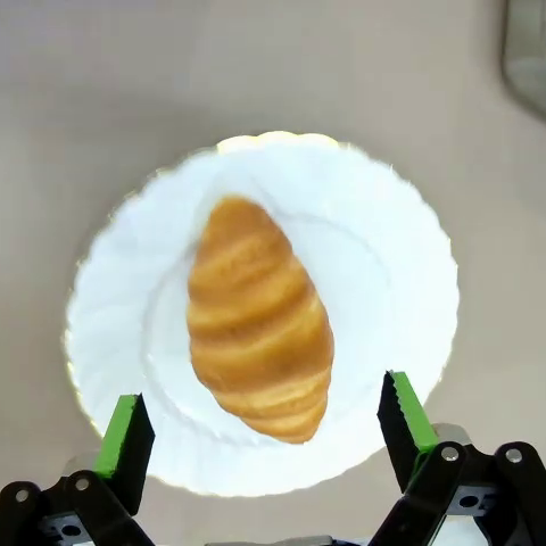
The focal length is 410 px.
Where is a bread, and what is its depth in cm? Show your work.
Location: (263, 346)
Endpoints: (188, 319), (327, 319)
Apparent span = 327 - 188 = 139 px
Physical span ≈ 6.4 cm
Depth = focal length * physical span / apparent span = 410 * 6.4 / 139 = 18.9 cm
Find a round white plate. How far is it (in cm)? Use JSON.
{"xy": [371, 245], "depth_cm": 20.8}
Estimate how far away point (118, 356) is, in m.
0.209
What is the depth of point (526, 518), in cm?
6.2
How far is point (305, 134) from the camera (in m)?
0.194
